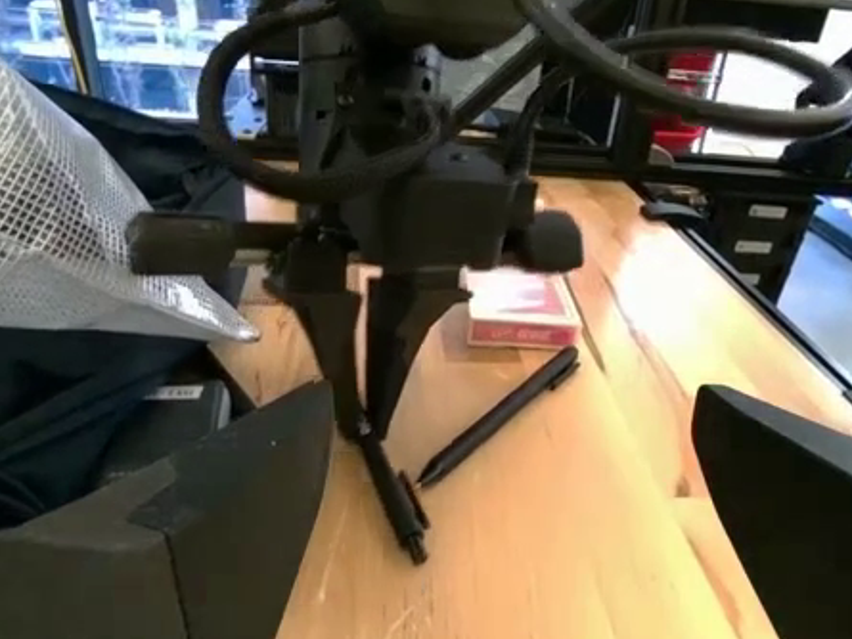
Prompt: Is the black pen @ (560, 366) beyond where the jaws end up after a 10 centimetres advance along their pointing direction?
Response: yes

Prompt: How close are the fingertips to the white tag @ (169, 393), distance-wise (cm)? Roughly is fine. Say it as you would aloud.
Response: twenty-one centimetres

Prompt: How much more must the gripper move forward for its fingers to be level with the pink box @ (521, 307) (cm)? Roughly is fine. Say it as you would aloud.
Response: twenty-six centimetres

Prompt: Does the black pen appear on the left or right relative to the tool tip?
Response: right

